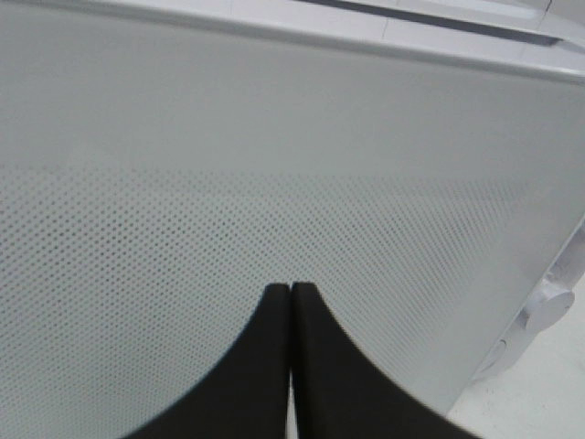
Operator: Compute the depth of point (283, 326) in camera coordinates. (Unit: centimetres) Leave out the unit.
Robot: 9.3
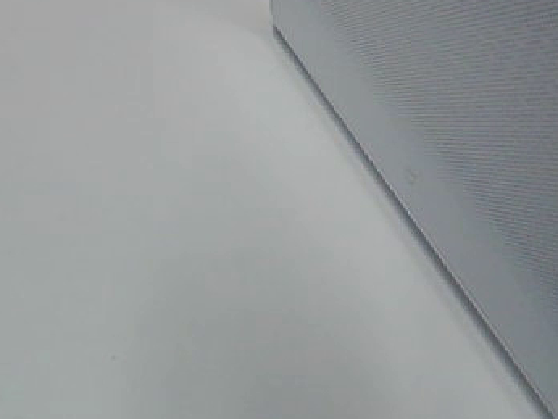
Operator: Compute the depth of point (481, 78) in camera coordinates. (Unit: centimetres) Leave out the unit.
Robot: 34.0
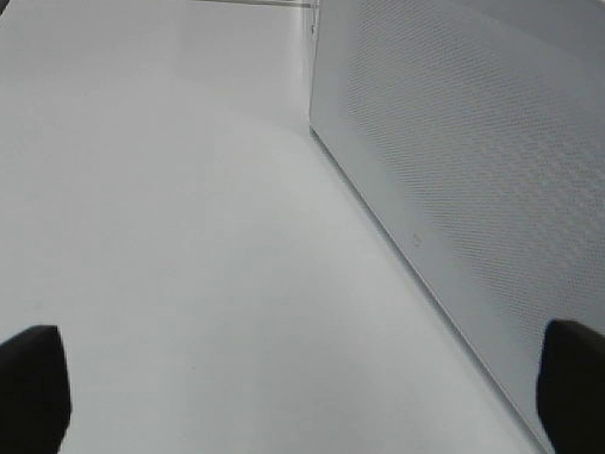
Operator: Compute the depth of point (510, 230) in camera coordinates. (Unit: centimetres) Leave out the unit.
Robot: 31.3
